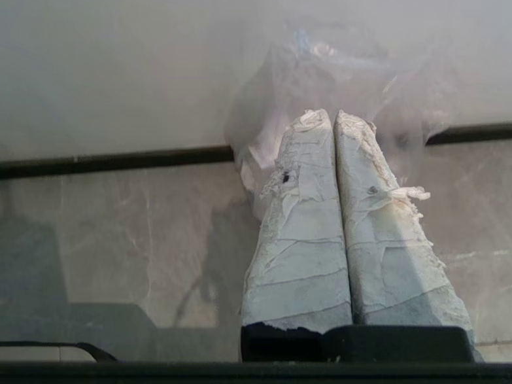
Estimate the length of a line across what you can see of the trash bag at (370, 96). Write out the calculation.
Physical size: about 40.3 cm
Edge pixels: (224, 132), (454, 77)
Apparent size = sqrt((454 - 224)^2 + (132 - 77)^2) = 236 px
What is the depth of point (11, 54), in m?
0.571
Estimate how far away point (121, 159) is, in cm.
81.1
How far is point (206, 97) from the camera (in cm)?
68.3
